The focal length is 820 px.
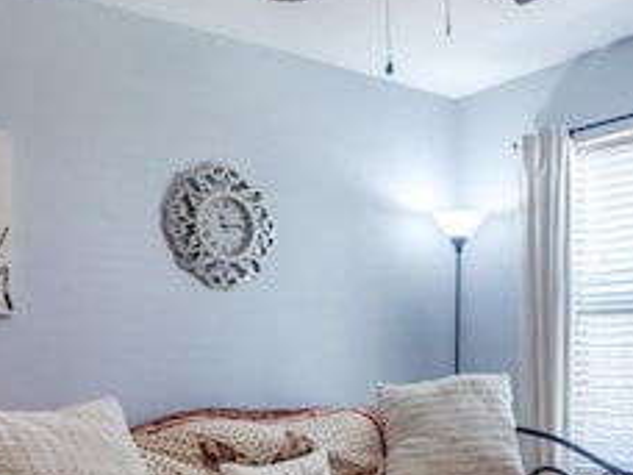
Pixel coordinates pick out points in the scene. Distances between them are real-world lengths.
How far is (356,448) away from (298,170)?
1.22 meters

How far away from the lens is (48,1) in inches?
120

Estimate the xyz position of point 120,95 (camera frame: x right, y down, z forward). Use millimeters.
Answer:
(-684, -489, 3152)

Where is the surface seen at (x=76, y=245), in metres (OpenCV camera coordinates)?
(-0.82, 0.04, 2.99)

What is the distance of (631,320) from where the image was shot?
3.27 metres

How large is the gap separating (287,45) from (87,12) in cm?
78

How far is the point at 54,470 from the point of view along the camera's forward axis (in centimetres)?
222

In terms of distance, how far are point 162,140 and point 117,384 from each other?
92 cm

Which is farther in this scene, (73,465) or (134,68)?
(134,68)

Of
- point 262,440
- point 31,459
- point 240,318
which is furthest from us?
point 240,318

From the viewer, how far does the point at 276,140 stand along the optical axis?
3.52 m

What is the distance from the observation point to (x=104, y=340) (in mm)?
3006

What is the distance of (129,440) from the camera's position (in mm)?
2469

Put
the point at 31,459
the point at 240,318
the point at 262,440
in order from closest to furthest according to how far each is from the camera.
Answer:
the point at 31,459, the point at 262,440, the point at 240,318

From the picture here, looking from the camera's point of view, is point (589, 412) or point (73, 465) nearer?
point (73, 465)

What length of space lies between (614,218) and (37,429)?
2367 mm

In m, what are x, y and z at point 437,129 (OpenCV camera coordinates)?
(0.61, -0.52, 4.10)

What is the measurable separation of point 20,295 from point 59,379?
0.31m

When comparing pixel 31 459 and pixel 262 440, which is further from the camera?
pixel 262 440

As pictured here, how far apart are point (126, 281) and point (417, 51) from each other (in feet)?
4.97

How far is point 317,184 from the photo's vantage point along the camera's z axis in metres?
3.62

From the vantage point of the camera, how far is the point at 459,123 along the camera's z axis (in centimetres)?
416

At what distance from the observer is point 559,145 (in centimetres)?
354
